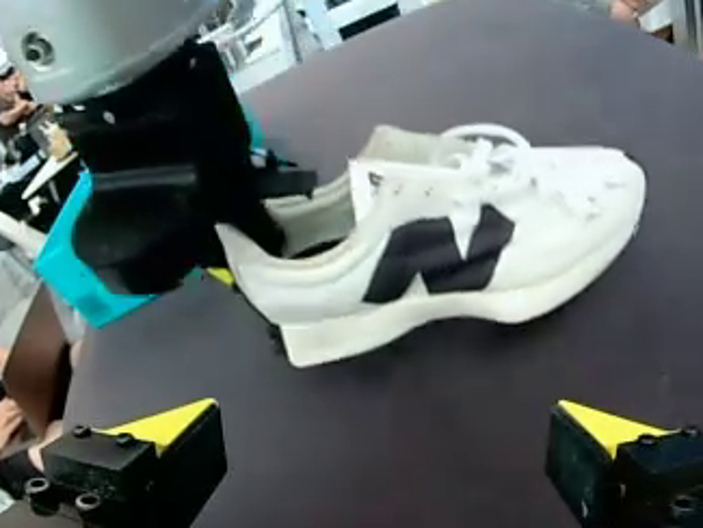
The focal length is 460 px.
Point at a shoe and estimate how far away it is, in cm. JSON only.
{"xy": [466, 223], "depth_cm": 26.4}
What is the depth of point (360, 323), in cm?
29.2
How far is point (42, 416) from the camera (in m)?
0.711
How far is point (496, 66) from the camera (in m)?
0.667
